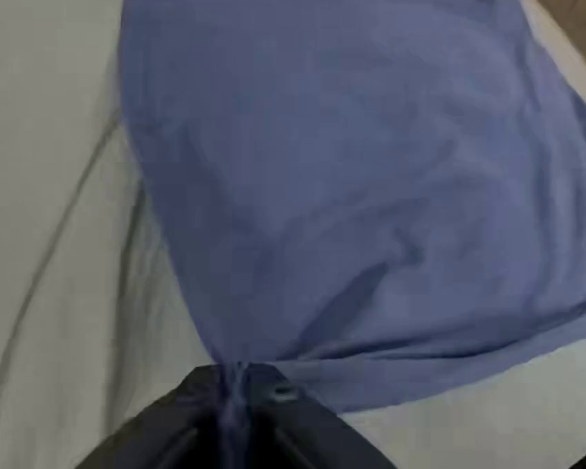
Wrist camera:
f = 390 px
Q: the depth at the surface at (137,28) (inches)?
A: ~9.6 in
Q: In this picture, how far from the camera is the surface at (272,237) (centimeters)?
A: ~21.4 cm
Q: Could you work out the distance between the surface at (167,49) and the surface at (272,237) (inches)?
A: ~6.0 in
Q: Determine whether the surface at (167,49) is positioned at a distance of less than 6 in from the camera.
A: no
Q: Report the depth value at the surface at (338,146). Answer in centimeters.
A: ~26.6 cm
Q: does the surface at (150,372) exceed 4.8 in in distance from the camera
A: yes
